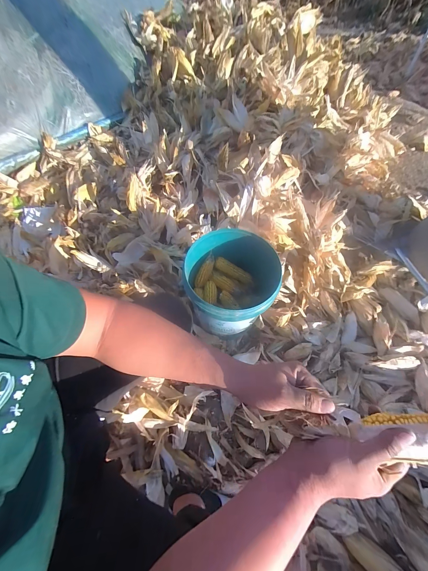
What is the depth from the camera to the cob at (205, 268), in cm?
88.9
